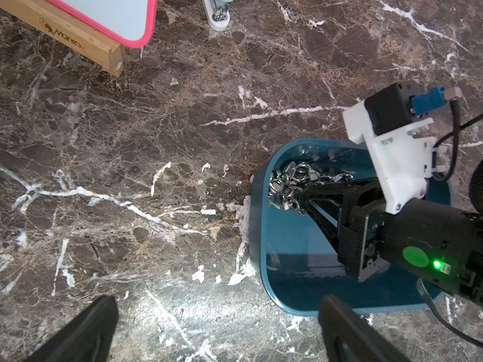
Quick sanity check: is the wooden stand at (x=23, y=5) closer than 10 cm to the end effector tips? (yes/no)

No.

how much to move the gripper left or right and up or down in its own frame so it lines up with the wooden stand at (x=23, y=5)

Left: 15.7 cm and up: 13.1 cm.

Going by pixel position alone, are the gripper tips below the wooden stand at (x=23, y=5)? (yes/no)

Yes.

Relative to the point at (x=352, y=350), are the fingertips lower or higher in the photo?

Higher.

